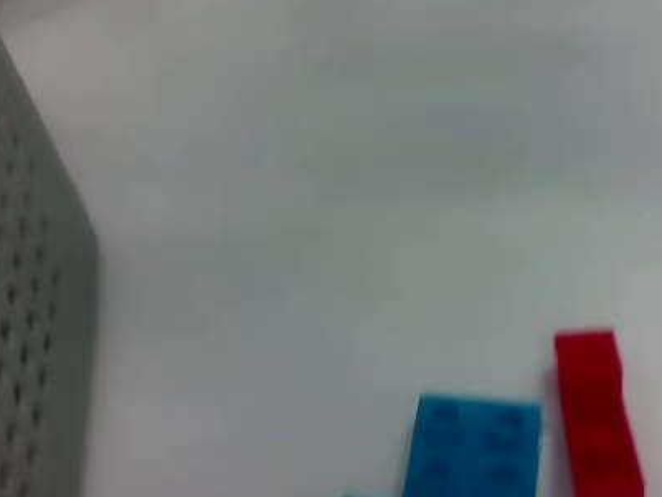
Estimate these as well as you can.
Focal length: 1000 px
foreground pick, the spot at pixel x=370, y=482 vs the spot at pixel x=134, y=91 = the spot at pixel x=370, y=482
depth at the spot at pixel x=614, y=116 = 32.0 cm
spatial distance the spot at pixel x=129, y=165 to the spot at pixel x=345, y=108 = 7.6 cm
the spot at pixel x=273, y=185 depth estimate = 32.7 cm
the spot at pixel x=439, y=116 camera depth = 33.4 cm
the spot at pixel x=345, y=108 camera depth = 34.5 cm
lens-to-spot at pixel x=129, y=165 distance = 34.5 cm
